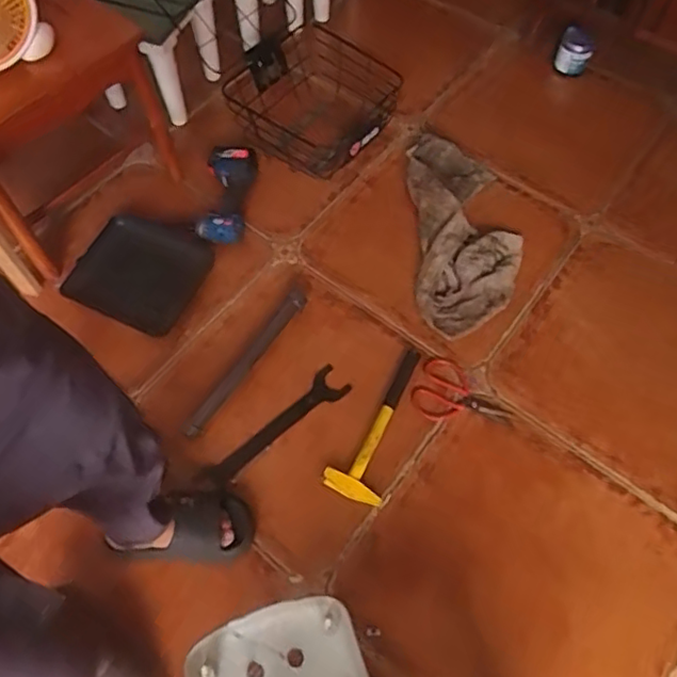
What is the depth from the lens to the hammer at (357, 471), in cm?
120.9
